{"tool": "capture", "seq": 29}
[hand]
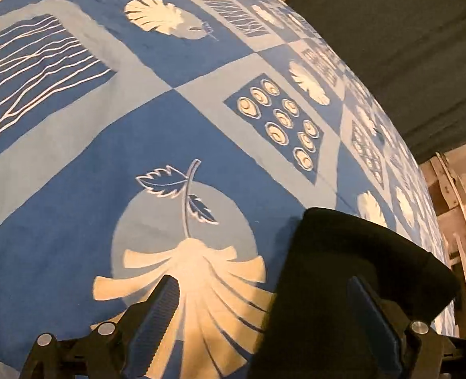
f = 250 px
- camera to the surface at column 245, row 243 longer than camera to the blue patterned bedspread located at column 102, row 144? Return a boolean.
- True
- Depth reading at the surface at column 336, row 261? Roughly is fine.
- 18 cm.
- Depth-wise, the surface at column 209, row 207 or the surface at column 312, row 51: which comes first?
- The surface at column 209, row 207.
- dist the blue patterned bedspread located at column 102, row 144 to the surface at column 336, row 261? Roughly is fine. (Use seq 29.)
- 20 cm.
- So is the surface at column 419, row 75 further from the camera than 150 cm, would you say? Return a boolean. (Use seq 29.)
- True
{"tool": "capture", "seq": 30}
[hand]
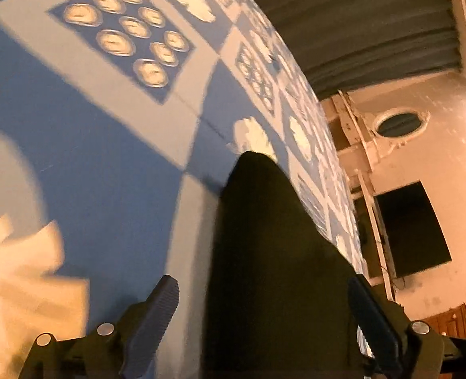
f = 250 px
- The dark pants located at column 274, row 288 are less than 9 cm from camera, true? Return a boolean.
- False
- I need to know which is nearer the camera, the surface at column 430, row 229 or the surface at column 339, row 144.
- The surface at column 430, row 229.
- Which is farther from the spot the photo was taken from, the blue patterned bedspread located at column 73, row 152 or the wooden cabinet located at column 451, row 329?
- The wooden cabinet.
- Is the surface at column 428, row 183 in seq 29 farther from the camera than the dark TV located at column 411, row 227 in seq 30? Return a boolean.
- True
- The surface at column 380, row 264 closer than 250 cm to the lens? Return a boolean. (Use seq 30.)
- True
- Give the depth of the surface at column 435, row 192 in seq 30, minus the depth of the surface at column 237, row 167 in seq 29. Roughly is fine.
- 155 cm.
